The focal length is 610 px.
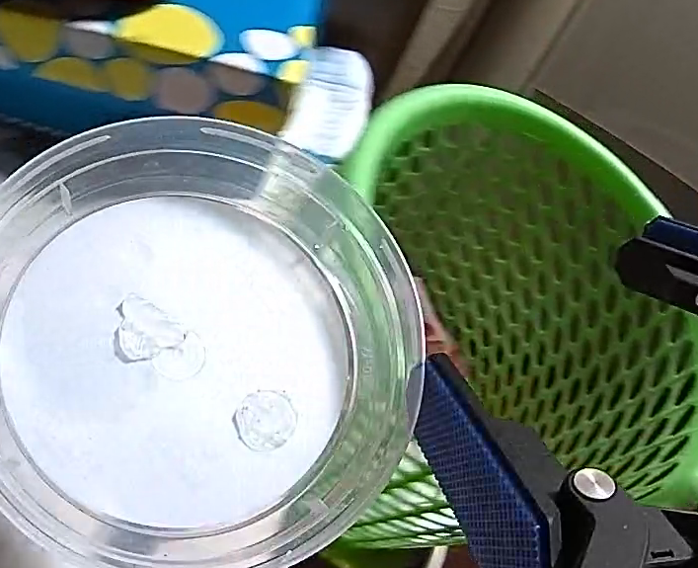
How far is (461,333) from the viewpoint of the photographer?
0.519m

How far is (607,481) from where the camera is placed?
0.086 meters

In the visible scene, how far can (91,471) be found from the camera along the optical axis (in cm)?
10.9

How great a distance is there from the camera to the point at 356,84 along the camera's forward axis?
0.381 meters

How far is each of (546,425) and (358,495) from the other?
1.250ft

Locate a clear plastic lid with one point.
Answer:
[180, 350]

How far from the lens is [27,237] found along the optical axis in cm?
11.4

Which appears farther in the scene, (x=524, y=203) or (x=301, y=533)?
(x=524, y=203)

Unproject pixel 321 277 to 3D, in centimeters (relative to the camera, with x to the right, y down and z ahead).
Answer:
(-0.6, -0.2, 13.2)

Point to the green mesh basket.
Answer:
(540, 294)

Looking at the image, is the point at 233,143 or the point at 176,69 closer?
the point at 233,143

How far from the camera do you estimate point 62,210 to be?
11.8 cm

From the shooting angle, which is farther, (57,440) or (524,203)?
(524,203)

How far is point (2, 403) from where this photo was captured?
10.5cm

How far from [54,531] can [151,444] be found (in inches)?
1.05

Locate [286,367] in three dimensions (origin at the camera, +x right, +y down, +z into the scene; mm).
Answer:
(-12, 17, 126)

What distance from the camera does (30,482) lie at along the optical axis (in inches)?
4.05

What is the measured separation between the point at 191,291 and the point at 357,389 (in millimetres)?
41

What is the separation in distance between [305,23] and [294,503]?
8.85 inches
